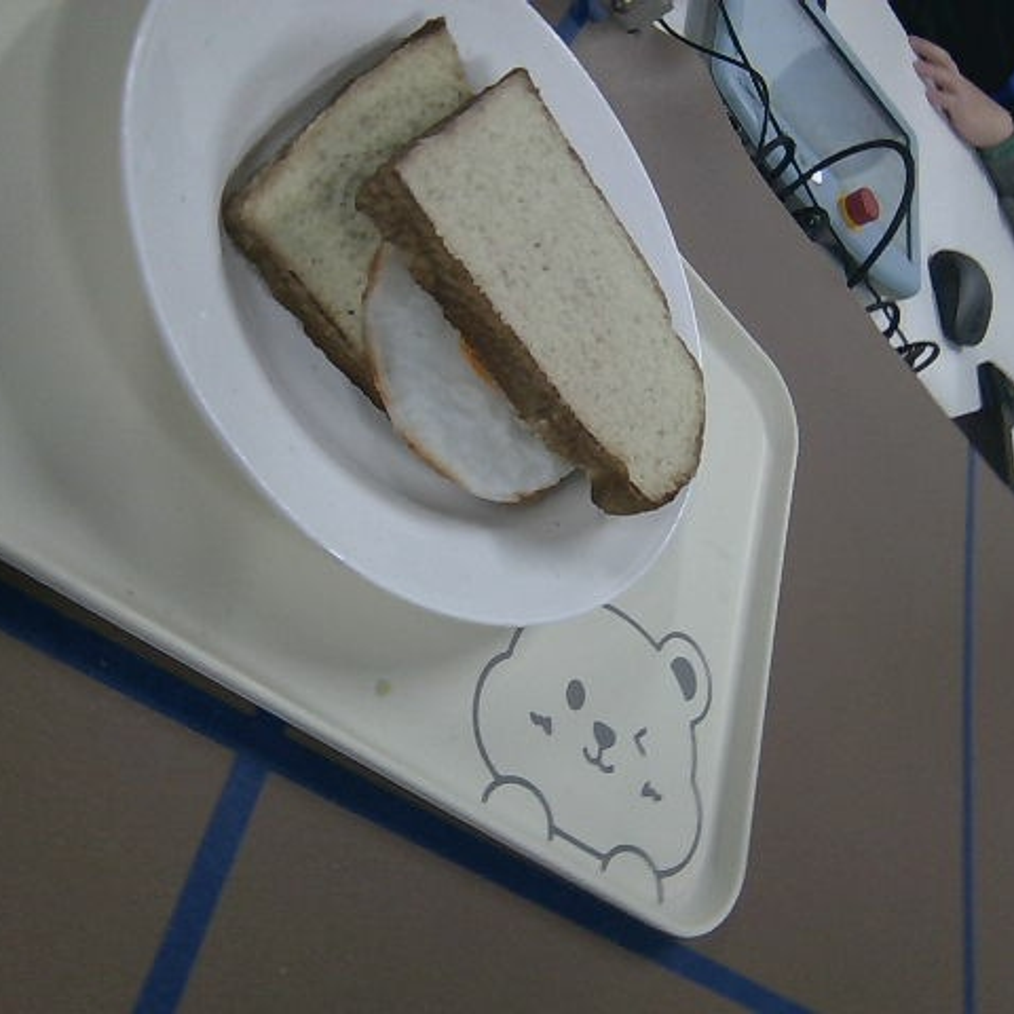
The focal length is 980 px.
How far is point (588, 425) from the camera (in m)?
0.285
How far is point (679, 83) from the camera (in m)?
0.489
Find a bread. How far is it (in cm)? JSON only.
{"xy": [499, 216], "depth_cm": 28.0}
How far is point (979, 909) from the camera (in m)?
0.500
